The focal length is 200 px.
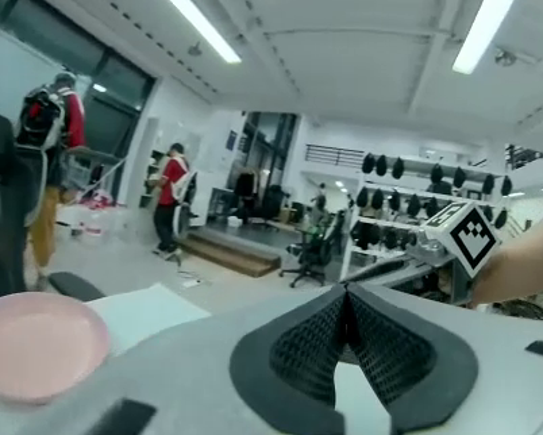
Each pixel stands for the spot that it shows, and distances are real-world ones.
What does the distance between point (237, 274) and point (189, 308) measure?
2.371 meters

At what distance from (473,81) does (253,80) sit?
334.1 cm

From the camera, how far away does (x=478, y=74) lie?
1.169m

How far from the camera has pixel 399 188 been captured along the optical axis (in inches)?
81.16

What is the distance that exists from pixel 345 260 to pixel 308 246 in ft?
1.767

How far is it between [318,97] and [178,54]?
7.983 ft

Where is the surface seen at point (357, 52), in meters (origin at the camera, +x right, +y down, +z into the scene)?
(0.868, -1.913, 1.744)

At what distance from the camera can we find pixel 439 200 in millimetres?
1866

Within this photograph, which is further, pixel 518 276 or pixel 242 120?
pixel 242 120

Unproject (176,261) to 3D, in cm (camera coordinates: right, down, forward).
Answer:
(-126.9, 59.0, 281.1)

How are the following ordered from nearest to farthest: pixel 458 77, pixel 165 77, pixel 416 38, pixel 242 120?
pixel 416 38 < pixel 458 77 < pixel 165 77 < pixel 242 120

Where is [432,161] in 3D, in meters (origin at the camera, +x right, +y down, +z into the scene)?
(1.892, -0.636, 1.865)

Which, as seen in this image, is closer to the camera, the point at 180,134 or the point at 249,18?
the point at 249,18

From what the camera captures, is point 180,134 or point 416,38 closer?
point 416,38

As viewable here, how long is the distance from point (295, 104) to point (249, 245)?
8.376ft

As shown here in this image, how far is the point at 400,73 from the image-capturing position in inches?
70.87

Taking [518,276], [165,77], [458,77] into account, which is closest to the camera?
[518,276]

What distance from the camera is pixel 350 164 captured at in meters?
4.557

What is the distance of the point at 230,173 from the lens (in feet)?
17.050

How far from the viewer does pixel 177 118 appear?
139.72 inches

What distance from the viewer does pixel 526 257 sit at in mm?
134

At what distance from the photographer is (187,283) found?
228.6cm

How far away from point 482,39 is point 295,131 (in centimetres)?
458.2
